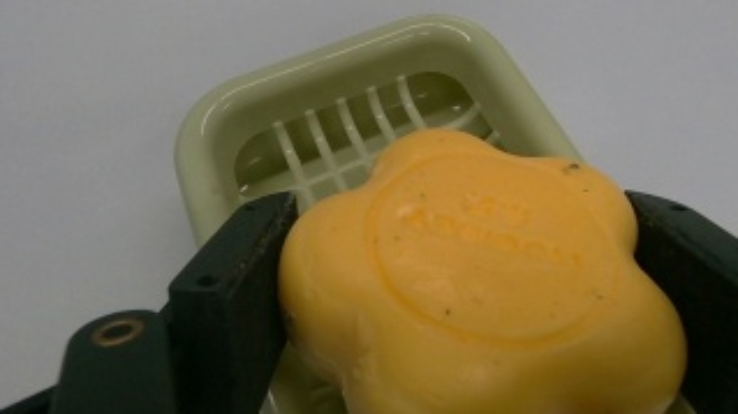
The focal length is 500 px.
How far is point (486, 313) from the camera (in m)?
0.065
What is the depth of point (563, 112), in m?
0.157
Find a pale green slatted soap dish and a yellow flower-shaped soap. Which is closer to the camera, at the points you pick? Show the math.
Pale green slatted soap dish: at (290, 128), depth: about 13.1 cm
Yellow flower-shaped soap: at (482, 318), depth: about 6.5 cm
Comparison: 6.5 < 13.1
Answer: yellow flower-shaped soap
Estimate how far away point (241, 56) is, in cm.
16.6
